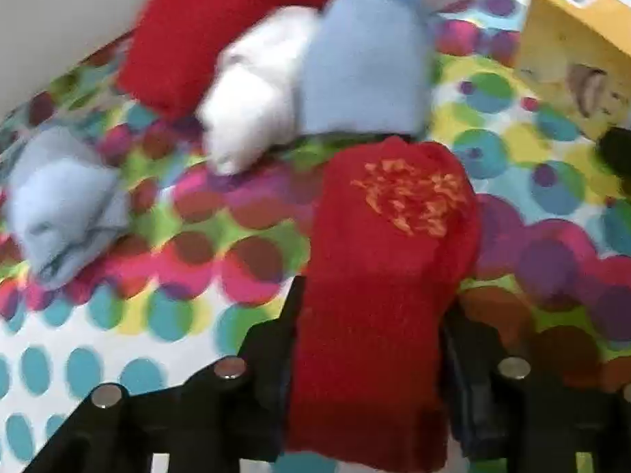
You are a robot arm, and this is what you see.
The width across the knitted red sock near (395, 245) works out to 3.3 cm.
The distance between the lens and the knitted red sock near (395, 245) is 10.2 cm.
